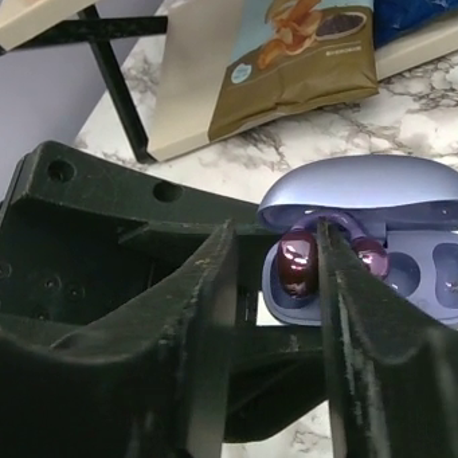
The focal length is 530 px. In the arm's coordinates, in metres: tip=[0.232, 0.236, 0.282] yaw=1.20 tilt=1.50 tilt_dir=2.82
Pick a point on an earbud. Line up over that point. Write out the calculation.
Earbud: at (297, 246)
Spot straight below the gripper: (283, 246)
Offset right in the image: about 0.004 m
Offset up in the image: about -0.001 m
Image right, in the arm's axes = (cos(yaw), sin(yaw)) = (cos(1.20), sin(1.20)) = (0.362, 0.932)
Image up, in the arm's axes = (-sin(yaw), cos(yaw)) = (-0.932, 0.362)
Move = offset right * image right + offset up * image up = 0.004 * (0.362, 0.932) + (-0.001) * (-0.932, 0.362) = (0.002, 0.003) m
New position = tip + move = (0.232, 0.236) + (0.002, 0.003) = (0.234, 0.239) m
Distance to move = sqrt(0.002^2 + 0.003^2) = 0.004 m
Lined up before the move (within 0.02 m)? 0.004 < 0.02, so yes
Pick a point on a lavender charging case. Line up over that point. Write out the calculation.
Lavender charging case: at (410, 202)
Spot straight below the gripper: (283, 246)
Offset right in the image: about 0.040 m
Offset up in the image: about -0.001 m
Image right, in the arm's axes = (cos(yaw), sin(yaw)) = (cos(1.20), sin(1.20)) = (0.362, 0.932)
Image up, in the arm's axes = (-sin(yaw), cos(yaw)) = (-0.932, 0.362)
Move = offset right * image right + offset up * image up = 0.040 * (0.362, 0.932) + (-0.001) * (-0.932, 0.362) = (0.015, 0.037) m
New position = tip + move = (0.232, 0.236) + (0.015, 0.037) = (0.247, 0.273) m
Distance to move = sqrt(0.015^2 + 0.037^2) = 0.040 m
Lined up before the move (within 0.02 m)? 0.040 >= 0.02, so no
